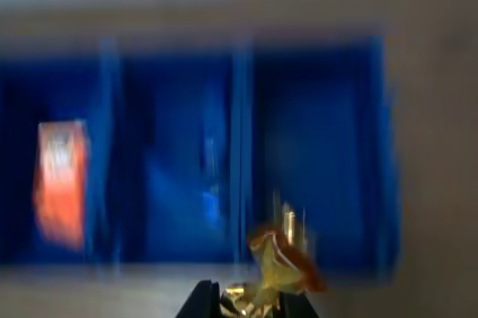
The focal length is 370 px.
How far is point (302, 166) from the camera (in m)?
0.316
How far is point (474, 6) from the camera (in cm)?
35.1
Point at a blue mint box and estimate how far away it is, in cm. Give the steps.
Location: (171, 199)
Edge pixels: (172, 262), (176, 52)
Apparent size = √((176 - 172)² + (262 - 52)²) = 210 px
True size ≈ 16.2 cm
Distance from the camera = focal length × true size / apparent size = 370 × 16.2 / 210 = 28.5 cm
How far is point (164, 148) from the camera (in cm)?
32.7
